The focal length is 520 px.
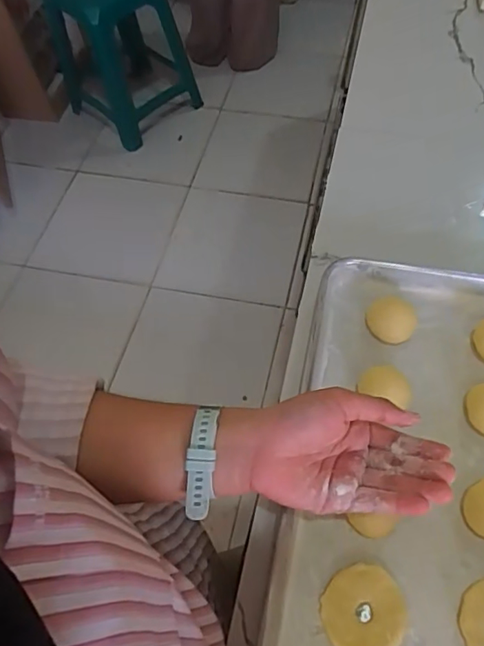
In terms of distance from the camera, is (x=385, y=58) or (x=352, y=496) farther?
(x=385, y=58)

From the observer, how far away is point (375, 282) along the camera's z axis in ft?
1.646

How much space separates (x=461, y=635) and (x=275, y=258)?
1262 millimetres

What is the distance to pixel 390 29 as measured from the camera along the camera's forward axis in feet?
2.289

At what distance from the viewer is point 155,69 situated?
2164 millimetres

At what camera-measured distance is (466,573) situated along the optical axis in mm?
378

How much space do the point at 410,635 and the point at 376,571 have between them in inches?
1.82

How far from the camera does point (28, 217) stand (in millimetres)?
1837

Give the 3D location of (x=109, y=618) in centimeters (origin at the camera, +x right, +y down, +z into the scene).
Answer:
(-6.1, 13.9, 26.1)

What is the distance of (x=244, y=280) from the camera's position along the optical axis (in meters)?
1.564

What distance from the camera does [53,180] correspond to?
1833 millimetres

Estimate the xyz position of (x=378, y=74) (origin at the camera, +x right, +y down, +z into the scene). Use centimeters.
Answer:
(20.1, -36.5, 72.8)

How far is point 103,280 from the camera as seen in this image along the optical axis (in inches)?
63.72

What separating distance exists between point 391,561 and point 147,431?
21.1cm

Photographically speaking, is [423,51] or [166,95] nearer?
[423,51]

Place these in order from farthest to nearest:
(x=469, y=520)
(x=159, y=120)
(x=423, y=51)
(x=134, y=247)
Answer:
(x=159, y=120)
(x=134, y=247)
(x=423, y=51)
(x=469, y=520)

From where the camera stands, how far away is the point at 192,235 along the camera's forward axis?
1.668m

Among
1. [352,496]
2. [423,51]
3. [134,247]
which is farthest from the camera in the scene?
[134,247]

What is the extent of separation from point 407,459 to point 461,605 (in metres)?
0.118

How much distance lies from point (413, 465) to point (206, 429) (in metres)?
0.141

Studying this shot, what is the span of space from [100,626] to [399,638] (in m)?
0.214

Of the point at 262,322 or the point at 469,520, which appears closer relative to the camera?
the point at 469,520

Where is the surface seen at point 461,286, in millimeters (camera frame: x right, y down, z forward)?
(214, -36, 484)
